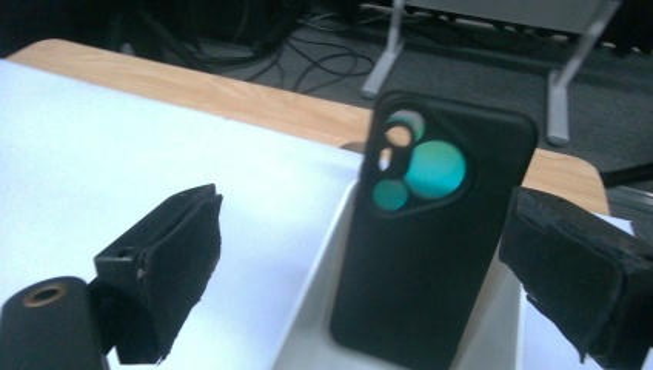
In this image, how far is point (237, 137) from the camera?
1.166 feet

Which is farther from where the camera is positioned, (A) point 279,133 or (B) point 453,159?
(A) point 279,133

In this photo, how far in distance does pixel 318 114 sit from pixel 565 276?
0.360 metres

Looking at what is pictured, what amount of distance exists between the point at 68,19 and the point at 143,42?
0.252 metres

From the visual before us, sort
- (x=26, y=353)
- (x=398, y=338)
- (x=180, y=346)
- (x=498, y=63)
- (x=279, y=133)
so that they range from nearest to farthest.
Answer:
1. (x=26, y=353)
2. (x=398, y=338)
3. (x=180, y=346)
4. (x=279, y=133)
5. (x=498, y=63)

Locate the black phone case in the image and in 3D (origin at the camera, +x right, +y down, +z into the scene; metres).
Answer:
[430,232], at (0.053, 0.024, 0.171)

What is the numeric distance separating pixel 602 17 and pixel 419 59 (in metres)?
0.688

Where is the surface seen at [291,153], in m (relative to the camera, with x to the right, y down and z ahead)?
(-0.034, -0.031, 0.341)

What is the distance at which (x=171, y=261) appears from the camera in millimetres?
69

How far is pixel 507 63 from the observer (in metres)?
1.602

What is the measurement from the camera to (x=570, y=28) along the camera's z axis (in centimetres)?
128.8

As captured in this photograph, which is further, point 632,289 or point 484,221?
point 484,221

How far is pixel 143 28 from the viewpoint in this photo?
4.383ft

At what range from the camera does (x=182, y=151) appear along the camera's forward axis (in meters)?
0.341

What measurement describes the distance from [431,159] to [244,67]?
1.590 meters

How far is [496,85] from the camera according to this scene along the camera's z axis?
1.495 metres

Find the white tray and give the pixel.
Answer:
(311, 316)

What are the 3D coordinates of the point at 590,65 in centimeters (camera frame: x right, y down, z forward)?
(127.1, -56.9, 159.2)

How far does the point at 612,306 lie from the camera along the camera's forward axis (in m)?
0.061
